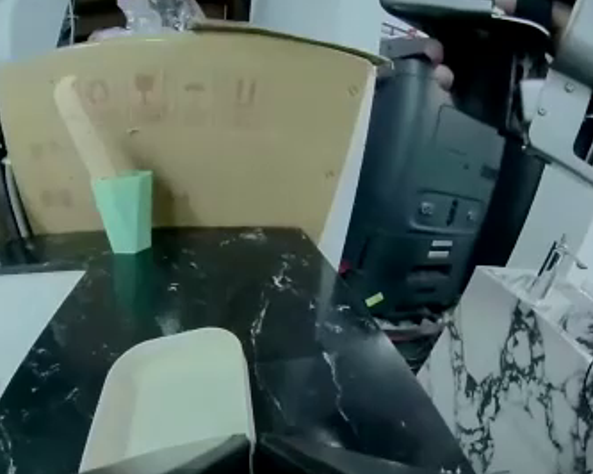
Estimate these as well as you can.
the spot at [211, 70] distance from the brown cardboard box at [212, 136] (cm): 8.2
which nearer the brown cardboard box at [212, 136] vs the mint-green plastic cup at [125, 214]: mint-green plastic cup
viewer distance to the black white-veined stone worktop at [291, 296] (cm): 26.2
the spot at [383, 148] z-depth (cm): 85.3
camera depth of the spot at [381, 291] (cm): 94.9
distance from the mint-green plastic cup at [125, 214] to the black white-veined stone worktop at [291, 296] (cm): 20.9
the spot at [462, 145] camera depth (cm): 81.1
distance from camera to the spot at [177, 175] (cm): 35.6
